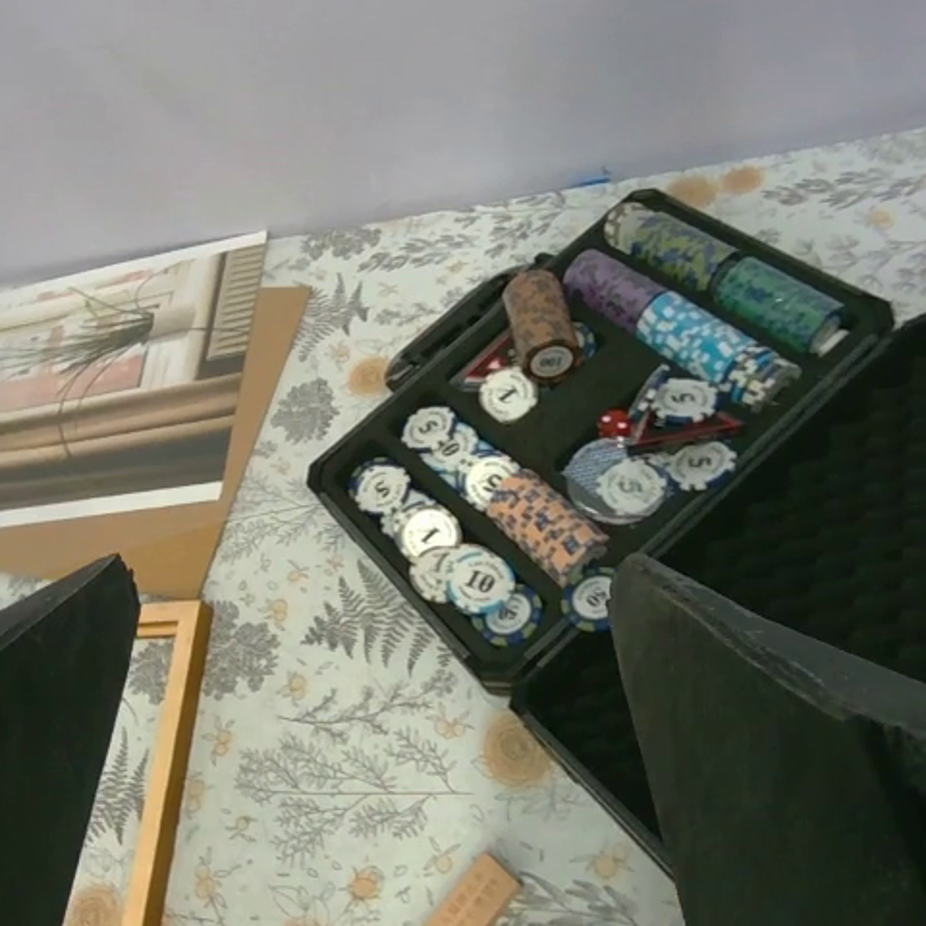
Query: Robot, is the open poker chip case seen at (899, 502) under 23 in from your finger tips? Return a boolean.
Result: True
